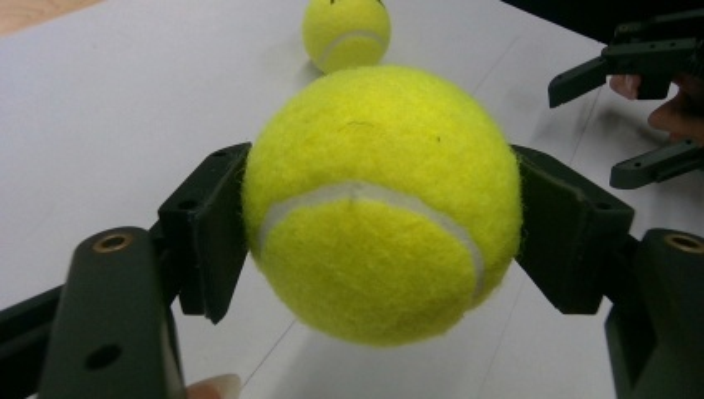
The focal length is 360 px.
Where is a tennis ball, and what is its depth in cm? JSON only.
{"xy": [346, 24], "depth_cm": 24.3}
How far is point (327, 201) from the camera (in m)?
0.071
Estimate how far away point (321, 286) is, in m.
0.077
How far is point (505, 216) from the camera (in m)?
0.078
